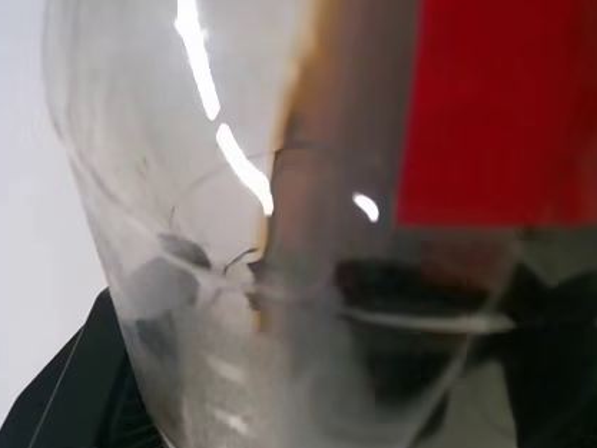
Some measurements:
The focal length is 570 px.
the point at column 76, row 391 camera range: 6.6 cm
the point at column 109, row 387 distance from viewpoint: 6.7 cm
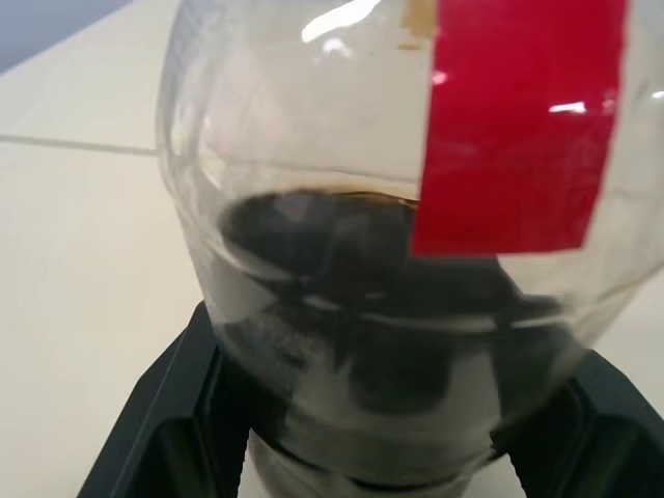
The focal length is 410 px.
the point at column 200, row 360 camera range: 6.6 cm
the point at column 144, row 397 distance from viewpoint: 6.1 cm
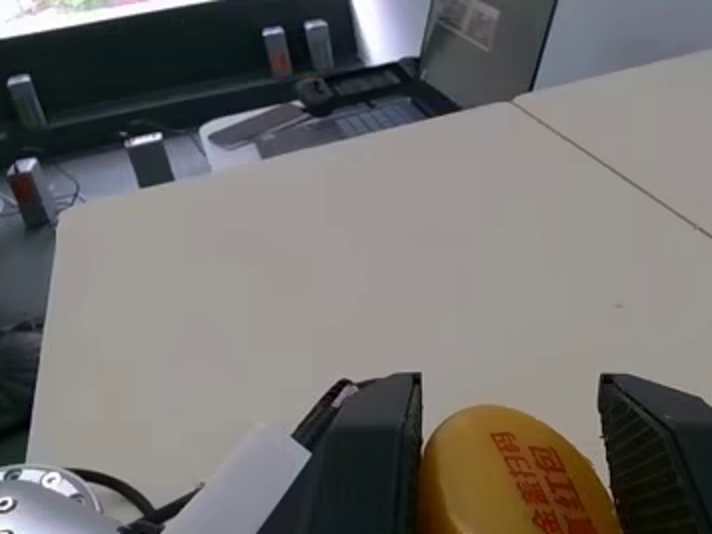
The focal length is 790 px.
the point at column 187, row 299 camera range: 49.6 cm
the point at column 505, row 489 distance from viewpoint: 8.3 cm
